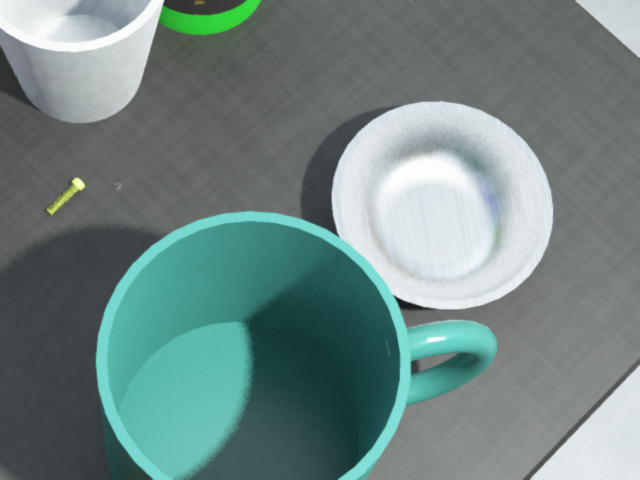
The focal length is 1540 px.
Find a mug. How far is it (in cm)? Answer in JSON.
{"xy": [264, 356], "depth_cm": 54.3}
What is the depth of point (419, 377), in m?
0.52
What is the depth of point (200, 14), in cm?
57.5
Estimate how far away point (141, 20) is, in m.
0.50
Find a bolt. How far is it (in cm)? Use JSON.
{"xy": [66, 195], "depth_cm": 55.8}
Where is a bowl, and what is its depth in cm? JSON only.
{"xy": [443, 204], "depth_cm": 57.1}
